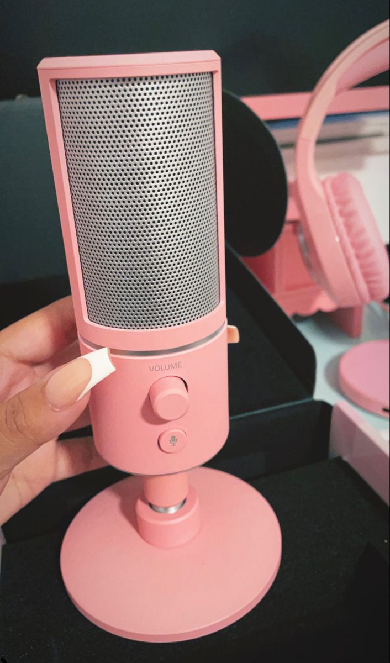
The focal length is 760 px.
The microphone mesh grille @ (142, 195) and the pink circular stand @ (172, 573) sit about 14.8 centimetres from each other.
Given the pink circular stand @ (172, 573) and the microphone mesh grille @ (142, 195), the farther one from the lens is the pink circular stand.
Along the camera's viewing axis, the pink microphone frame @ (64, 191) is 23.0 centimetres out.
